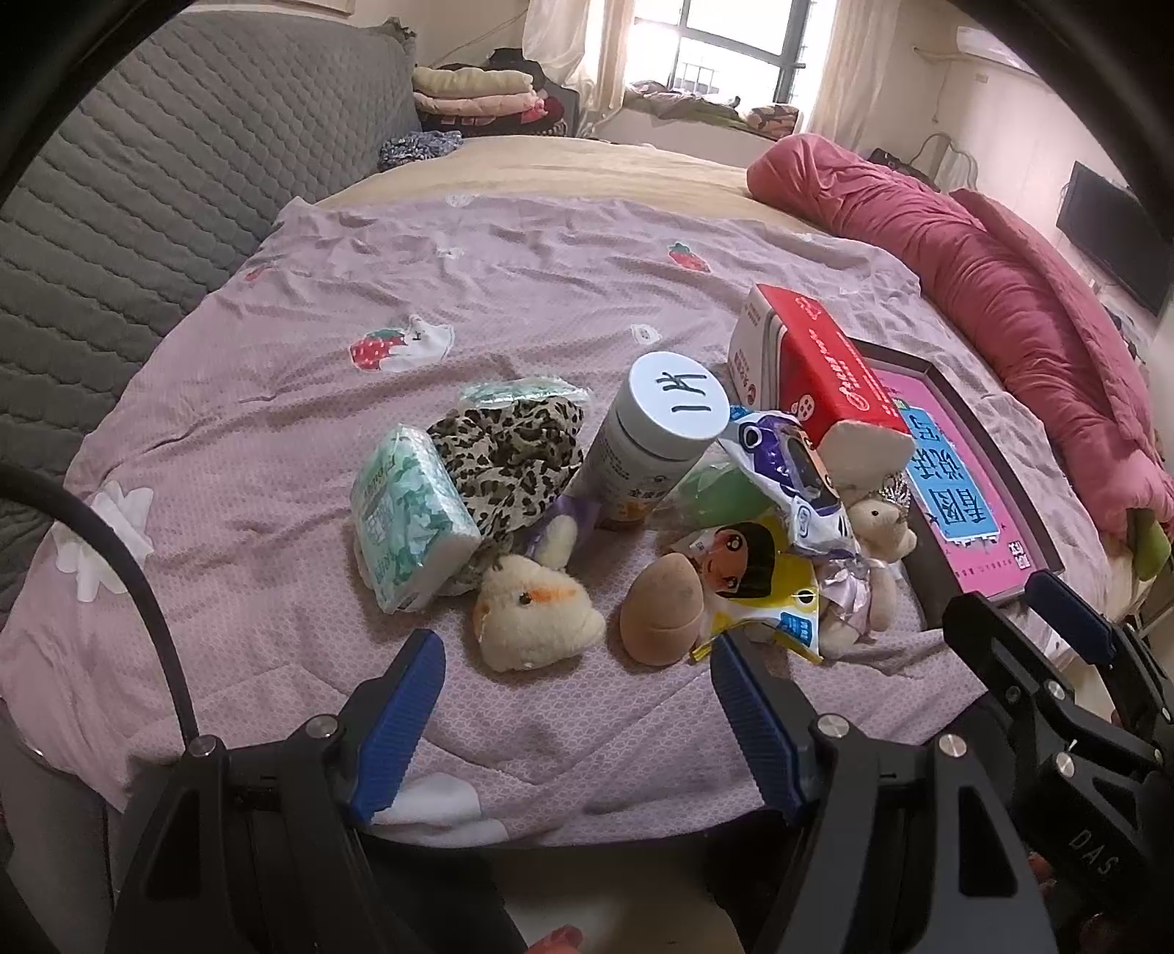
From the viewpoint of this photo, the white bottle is 18.1 cm away.
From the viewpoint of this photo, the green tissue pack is 17.4 cm away.
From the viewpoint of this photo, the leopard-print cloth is 21.4 cm away.
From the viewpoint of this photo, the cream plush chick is 18.4 cm away.
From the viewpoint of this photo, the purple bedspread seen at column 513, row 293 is 41.5 cm away.
